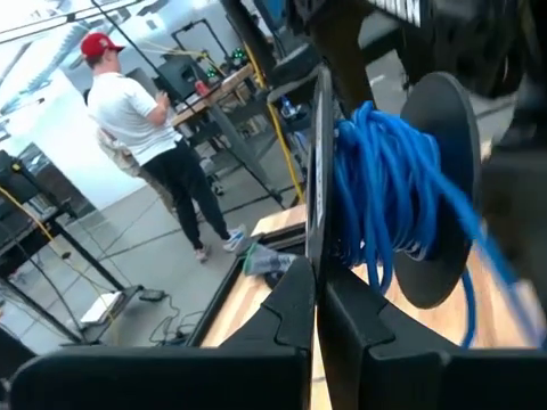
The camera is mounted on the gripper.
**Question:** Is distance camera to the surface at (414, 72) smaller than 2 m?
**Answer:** yes

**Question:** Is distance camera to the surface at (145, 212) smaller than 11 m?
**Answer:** yes

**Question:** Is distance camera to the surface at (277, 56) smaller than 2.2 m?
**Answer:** yes

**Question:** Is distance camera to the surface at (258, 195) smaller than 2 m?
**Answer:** no

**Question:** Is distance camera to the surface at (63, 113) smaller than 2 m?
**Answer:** no

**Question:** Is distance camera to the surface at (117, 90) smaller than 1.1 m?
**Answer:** no

